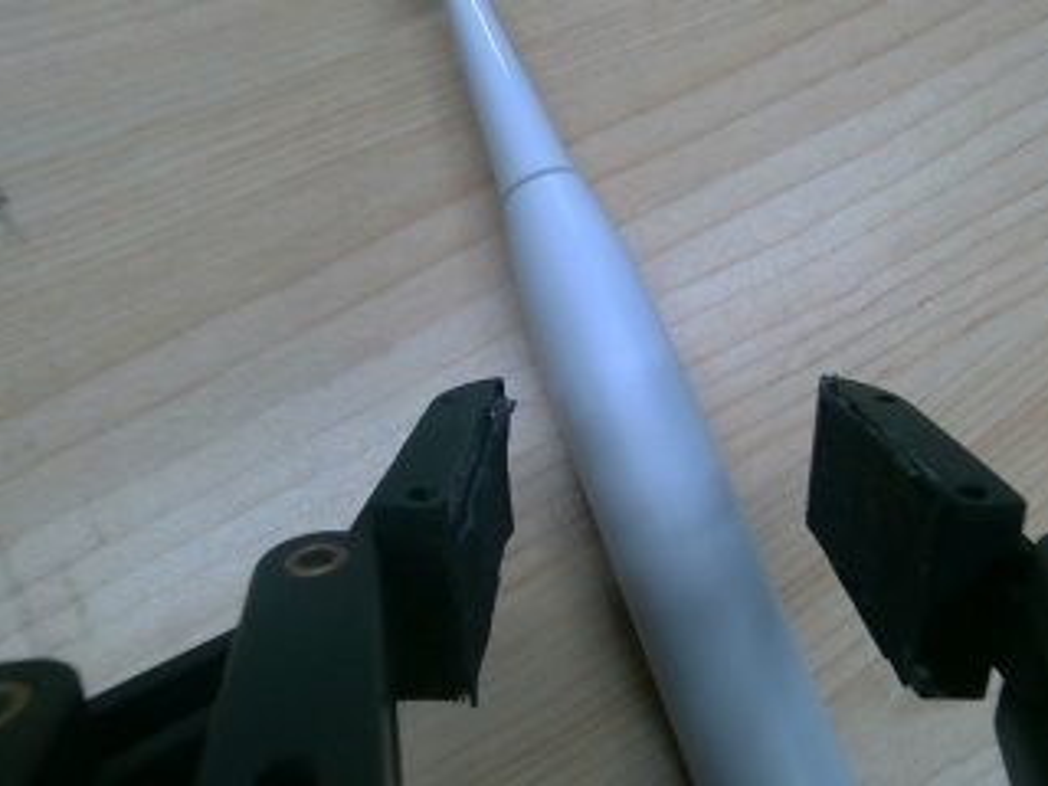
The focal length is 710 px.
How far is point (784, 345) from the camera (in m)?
0.148
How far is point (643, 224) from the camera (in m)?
0.151
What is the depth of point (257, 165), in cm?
14.6
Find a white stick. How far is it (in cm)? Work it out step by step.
Pixel: (741, 702)
Opposite edges: (566, 424), (684, 377)
Size in the image = sqrt((684 - 566)^2 + (424 - 377)^2) = 127 px
Physical size: about 2.2 cm
Distance from the camera = focal length * physical size / size in the image = 710 * 2.2 / 127 = 12.3 cm
